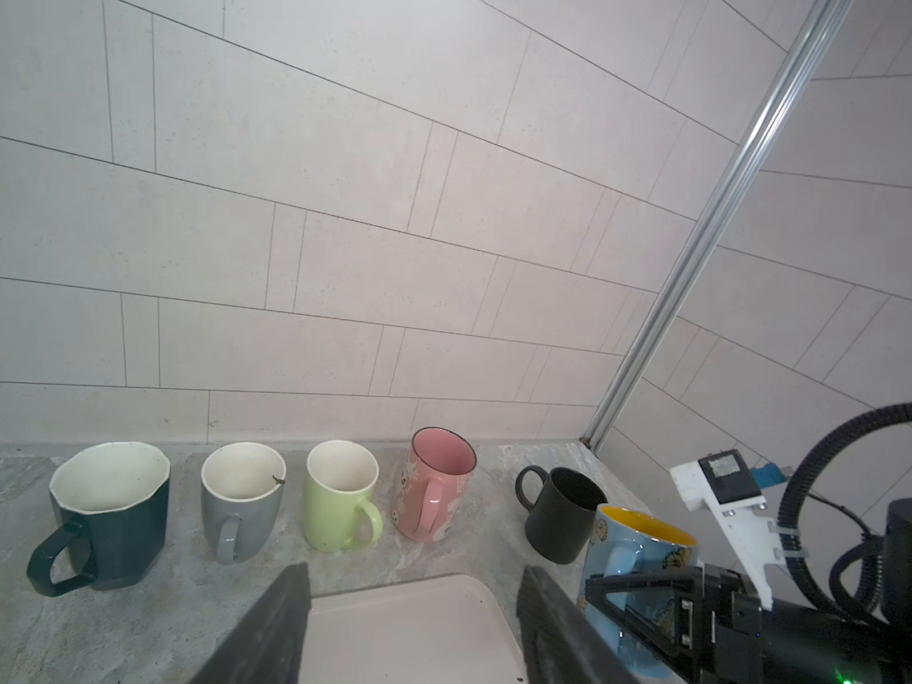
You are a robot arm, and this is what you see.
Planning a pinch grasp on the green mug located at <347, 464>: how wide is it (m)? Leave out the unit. 0.079
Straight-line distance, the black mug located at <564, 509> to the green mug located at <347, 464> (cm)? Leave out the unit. 29.5
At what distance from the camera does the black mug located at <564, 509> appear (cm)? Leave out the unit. 51.2
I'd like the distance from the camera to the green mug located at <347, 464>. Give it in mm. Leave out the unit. 476
